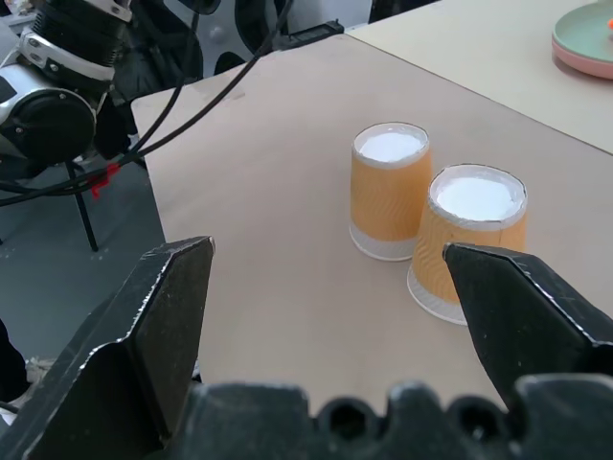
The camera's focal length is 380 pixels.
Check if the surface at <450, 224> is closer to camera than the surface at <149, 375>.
no
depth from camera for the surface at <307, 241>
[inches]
around 12.7 inches
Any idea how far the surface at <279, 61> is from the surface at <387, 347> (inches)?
around 22.4 inches
